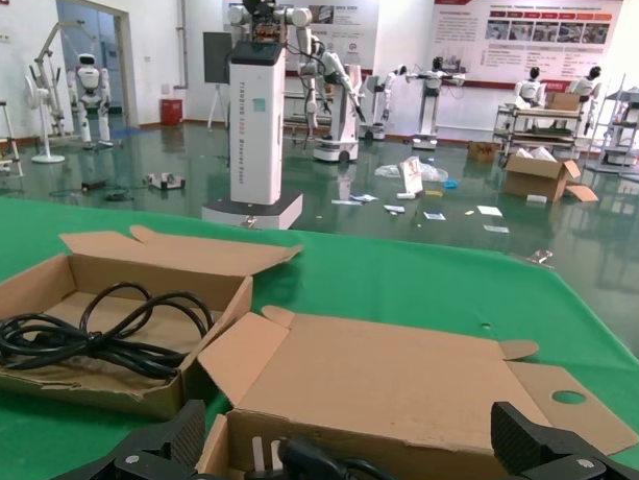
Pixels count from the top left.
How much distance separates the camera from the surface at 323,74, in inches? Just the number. 202.2
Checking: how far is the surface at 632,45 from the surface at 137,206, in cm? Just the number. 690.2
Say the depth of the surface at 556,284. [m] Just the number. 0.651
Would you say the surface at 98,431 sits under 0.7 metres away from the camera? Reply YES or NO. YES.
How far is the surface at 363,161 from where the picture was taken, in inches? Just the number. 228.0
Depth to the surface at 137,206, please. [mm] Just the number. 3531
